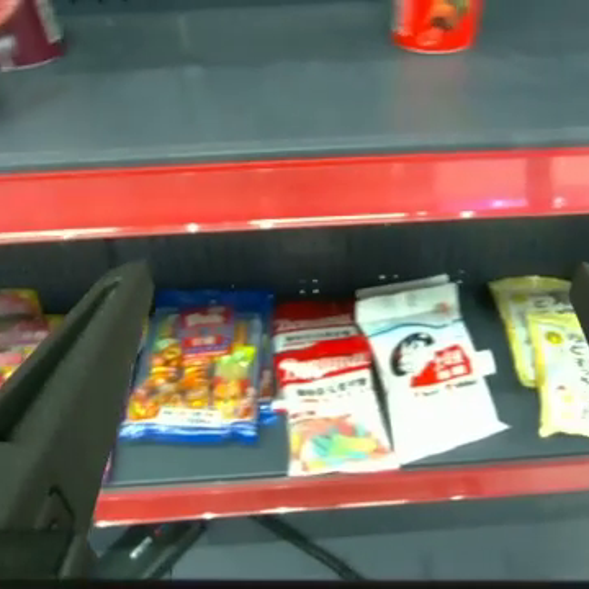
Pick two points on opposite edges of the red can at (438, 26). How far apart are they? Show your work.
True size ≈ 6.6 cm
Edges: (393, 26), (476, 26)
Apparent size = 476 - 393 = 83 px
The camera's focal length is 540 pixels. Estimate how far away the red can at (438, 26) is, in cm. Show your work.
Depth = focal length · true size / apparent size = 540 · 6.6 / 83 = 42.9 cm
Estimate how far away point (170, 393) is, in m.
0.659
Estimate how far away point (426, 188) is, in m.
0.326
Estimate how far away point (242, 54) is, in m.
0.440
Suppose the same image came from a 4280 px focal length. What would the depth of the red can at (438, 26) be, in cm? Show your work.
Depth = focal length · true size / apparent size = 4280 · 6.6 / 83 = 340.3 cm
